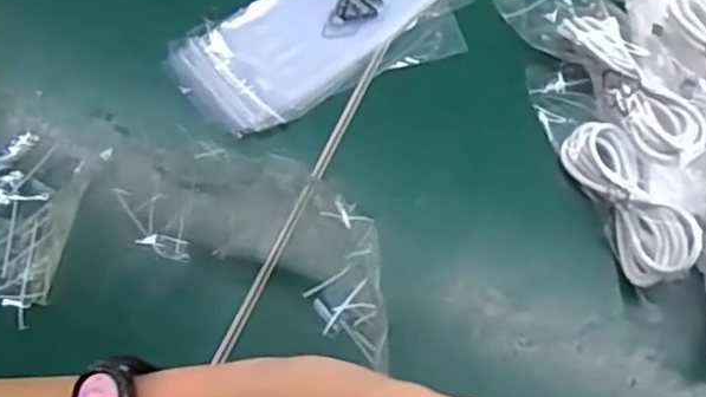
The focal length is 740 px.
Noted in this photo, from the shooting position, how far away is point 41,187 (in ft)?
1.323

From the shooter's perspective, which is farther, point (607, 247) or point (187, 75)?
point (187, 75)

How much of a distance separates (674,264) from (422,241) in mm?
123

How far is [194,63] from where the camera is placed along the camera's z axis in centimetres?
42.2

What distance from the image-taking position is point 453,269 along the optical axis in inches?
14.86

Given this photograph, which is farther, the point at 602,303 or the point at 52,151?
the point at 52,151

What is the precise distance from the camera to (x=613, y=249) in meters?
0.374

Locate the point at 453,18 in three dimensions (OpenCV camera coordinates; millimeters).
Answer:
(59, -104, 431)

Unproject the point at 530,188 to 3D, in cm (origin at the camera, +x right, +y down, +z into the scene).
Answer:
(9.5, -0.5, 39.0)

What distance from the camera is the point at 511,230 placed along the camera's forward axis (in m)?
0.385

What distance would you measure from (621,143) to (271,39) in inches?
8.05

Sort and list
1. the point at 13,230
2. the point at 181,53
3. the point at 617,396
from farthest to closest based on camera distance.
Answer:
the point at 181,53 > the point at 13,230 > the point at 617,396

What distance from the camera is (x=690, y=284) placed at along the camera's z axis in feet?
1.189

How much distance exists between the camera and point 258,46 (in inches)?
16.99

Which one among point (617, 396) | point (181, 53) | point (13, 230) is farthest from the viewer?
point (181, 53)

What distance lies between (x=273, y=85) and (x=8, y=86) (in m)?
0.154

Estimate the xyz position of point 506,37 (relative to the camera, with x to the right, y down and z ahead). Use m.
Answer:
(0.089, -0.092, 0.421)

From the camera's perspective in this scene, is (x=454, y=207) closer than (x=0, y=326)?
No

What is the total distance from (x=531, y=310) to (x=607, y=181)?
75 millimetres

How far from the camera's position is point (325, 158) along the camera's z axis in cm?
40.0

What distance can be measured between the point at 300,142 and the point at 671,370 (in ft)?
0.731

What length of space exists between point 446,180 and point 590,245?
0.273ft

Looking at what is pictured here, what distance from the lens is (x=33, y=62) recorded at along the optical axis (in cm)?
44.7
